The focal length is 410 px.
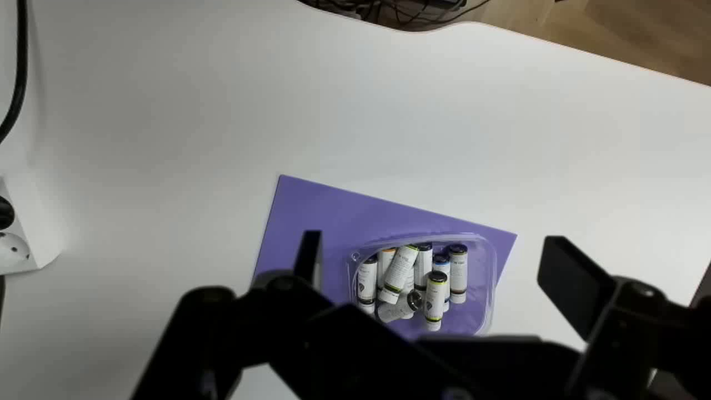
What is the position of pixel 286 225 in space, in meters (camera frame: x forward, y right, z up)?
(0.493, -0.087, -0.029)

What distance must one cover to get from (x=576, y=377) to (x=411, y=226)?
1.455 ft

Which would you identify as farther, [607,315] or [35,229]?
[35,229]

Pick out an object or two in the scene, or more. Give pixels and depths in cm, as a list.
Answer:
- bottles [399, 271]: 49.2 cm

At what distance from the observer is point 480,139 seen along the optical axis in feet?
1.636

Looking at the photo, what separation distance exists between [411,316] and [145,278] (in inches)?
12.86

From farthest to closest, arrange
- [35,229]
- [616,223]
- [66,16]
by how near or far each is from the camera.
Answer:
1. [616,223]
2. [35,229]
3. [66,16]

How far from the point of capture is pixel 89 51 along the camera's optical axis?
16.08 inches

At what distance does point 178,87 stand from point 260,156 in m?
0.111

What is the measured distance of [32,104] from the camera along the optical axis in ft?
1.361

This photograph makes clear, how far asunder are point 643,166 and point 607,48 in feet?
3.608

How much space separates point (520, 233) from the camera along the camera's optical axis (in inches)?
21.54

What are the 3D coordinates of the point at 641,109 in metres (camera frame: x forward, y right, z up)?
(0.520, 0.361, 0.118)

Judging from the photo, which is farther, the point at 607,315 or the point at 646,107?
the point at 646,107

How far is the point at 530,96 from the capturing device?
49.2cm

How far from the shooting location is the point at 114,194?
1.491 feet

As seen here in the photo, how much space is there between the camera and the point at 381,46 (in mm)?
449

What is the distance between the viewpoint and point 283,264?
509mm
